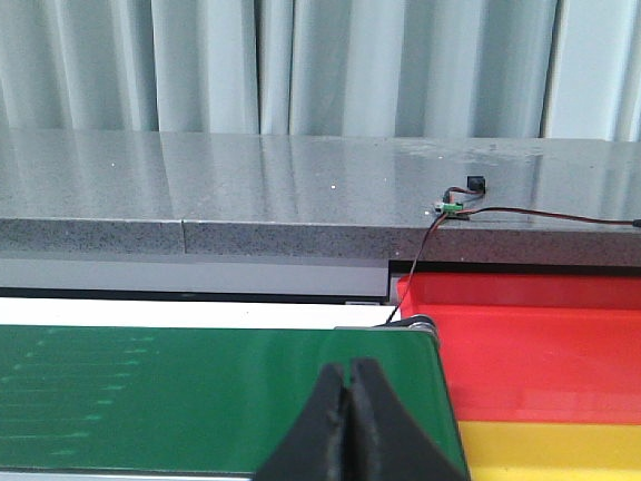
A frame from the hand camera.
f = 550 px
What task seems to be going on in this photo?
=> No clear task can be made out, though the gripper is facing some coloured surfaces and a ledge with a small wired part on it.
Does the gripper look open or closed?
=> It looks closed, with its dark tips close together.
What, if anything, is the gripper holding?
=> Nothing that can be seen
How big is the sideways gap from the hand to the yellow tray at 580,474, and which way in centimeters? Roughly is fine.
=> Right by 15 cm
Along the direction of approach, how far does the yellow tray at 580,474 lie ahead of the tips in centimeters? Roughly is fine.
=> Roughly 20 cm
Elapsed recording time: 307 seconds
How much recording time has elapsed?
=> 307 seconds
